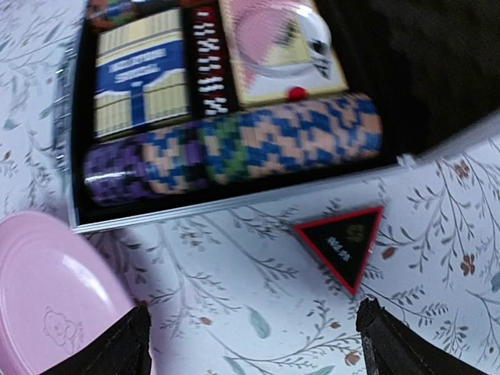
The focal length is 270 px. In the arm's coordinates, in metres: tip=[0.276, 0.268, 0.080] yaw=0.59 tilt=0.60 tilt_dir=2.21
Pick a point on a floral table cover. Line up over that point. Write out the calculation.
Floral table cover: at (240, 300)
Where the gripper would land: (258, 285)
Gap right in the image ≈ -0.012 m
Gap up in the image ≈ -0.010 m
Image right, in the arm's axes = (cos(yaw), sin(yaw)) = (cos(0.59), sin(0.59)) = (0.831, 0.556)
Image up, in the arm's axes = (-sin(yaw), cos(yaw)) = (-0.556, 0.831)
Move = gap right × image right + gap up × image up = -0.012 × (0.831, 0.556) + (-0.010) × (-0.556, 0.831) = (-0.004, -0.015) m
New position = tip + move = (0.276, 0.268) + (-0.004, -0.015) = (0.272, 0.253) m
Length of the move = √((-0.004)² + (-0.015)²) = 0.016 m
Lined up already (within 0.02 m)? 0.016 < 0.02, so yes
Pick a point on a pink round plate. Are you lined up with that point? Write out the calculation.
Pink round plate: at (61, 296)
Where the gripper would land: (258, 285)
Gap right in the image ≈ -0.153 m
Gap up in the image ≈ -0.019 m
Image right, in the arm's axes = (cos(yaw), sin(yaw)) = (cos(0.59), sin(0.59)) = (0.831, 0.556)
Image up, in the arm's axes = (-sin(yaw), cos(yaw)) = (-0.556, 0.831)
Move = gap right × image right + gap up × image up = -0.153 × (0.831, 0.556) + (-0.019) × (-0.556, 0.831) = (-0.117, -0.101) m
New position = tip + move = (0.276, 0.268) + (-0.117, -0.101) = (0.159, 0.167) m
Length of the move = √((-0.117)² + (-0.101)²) = 0.155 m
Lined up (within 0.02 m)? 0.155 ≥ 0.02, so no
